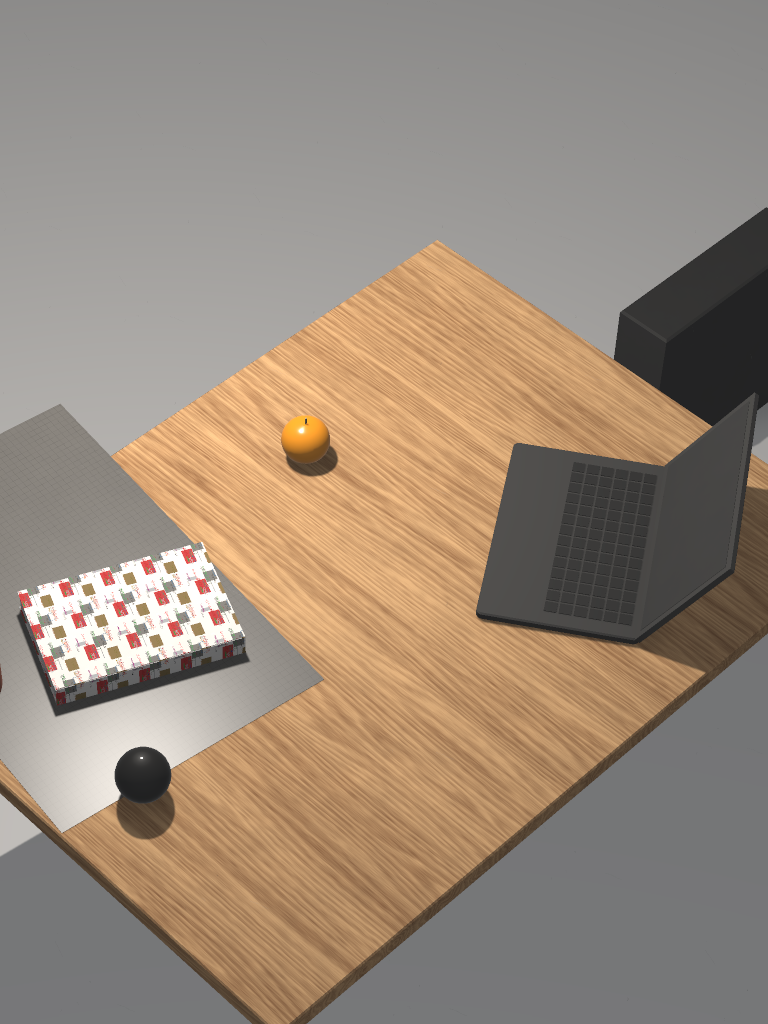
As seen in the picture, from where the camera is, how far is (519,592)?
3.283 metres

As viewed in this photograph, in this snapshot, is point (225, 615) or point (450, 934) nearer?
point (225, 615)

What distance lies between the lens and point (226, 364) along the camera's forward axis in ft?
15.766

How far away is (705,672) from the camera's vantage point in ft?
10.562

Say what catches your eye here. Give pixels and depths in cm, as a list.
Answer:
- ball (142, 775): 301.4 cm
- laptop (617, 534): 335.4 cm

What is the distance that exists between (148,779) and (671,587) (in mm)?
699

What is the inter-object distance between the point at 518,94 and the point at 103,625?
246.3 cm

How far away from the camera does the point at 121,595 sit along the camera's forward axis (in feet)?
10.614

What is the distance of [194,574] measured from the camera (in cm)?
326.2

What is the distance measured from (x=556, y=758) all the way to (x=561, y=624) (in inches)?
7.91

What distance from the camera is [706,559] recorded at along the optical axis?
3.176 m

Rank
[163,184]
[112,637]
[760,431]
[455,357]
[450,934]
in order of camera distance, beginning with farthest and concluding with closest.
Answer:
[163,184] → [760,431] → [450,934] → [455,357] → [112,637]

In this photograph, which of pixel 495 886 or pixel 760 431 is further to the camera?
pixel 760 431

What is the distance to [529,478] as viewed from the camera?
341.6cm

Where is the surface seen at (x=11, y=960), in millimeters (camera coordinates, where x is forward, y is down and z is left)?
(3931, 680, 565)

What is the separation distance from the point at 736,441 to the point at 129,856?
92.8 cm

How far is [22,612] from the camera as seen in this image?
10.664 feet

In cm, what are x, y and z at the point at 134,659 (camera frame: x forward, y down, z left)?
(316.7, 18.0, 30.5)
